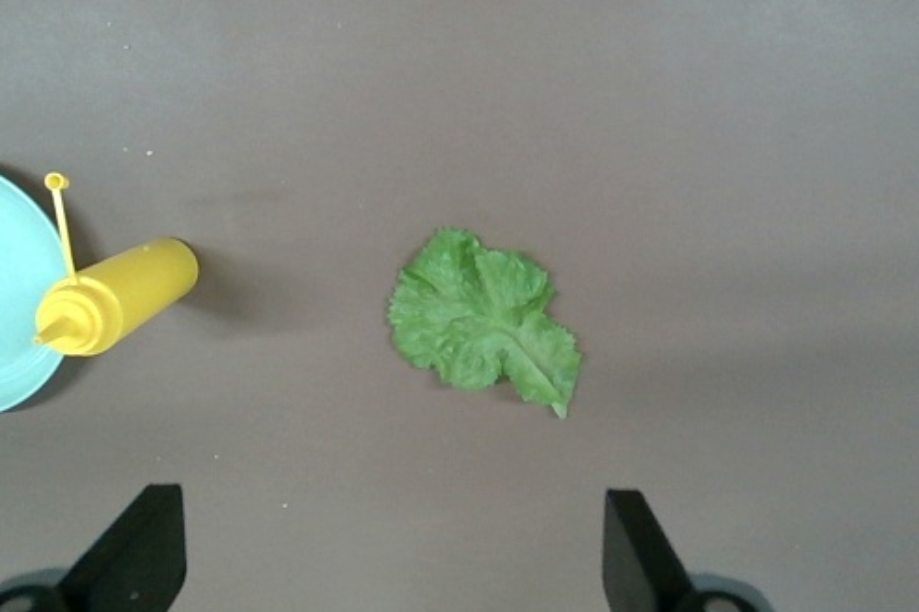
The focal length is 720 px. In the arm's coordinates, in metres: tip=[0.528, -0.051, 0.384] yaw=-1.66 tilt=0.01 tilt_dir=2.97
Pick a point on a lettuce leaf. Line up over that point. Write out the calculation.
Lettuce leaf: at (466, 316)
Spot straight below the gripper: (429, 258)
Error right in the picture ≈ 0.027 m
Error up in the picture ≈ -0.044 m
Picture right, in the arm's axes = (cos(yaw), sin(yaw)) = (cos(-1.66), sin(-1.66)) = (-0.089, -0.996)
Picture up, in the arm's axes = (-sin(yaw), cos(yaw)) = (0.996, -0.089)
Move = error right * picture right + error up * picture up = 0.027 * (-0.089, -0.996) + (-0.044) * (0.996, -0.089) = (-0.046, -0.023) m
Goal = tip + move = (0.528, -0.051) + (-0.046, -0.023) = (0.482, -0.074) m
Distance to move = sqrt((-0.046)^2 + (-0.023)^2) = 0.051 m
Lined up before the move (within 0.02 m)? 0.051 >= 0.02, so no
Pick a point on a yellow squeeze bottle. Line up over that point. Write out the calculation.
Yellow squeeze bottle: at (105, 301)
Spot straight below the gripper: (429, 258)
Error right in the picture ≈ -0.182 m
Error up in the picture ≈ -0.002 m
Picture right, in the arm's axes = (cos(yaw), sin(yaw)) = (cos(-1.66), sin(-1.66)) = (-0.089, -0.996)
Picture up, in the arm's axes = (-sin(yaw), cos(yaw)) = (0.996, -0.089)
Move = error right * picture right + error up * picture up = -0.182 * (-0.089, -0.996) + (-0.002) * (0.996, -0.089) = (0.014, 0.181) m
Goal = tip + move = (0.528, -0.051) + (0.014, 0.181) = (0.542, 0.130) m
Distance to move = sqrt(0.014^2 + 0.181^2) = 0.182 m
Lined up before the move (within 0.02 m)? 0.182 >= 0.02, so no
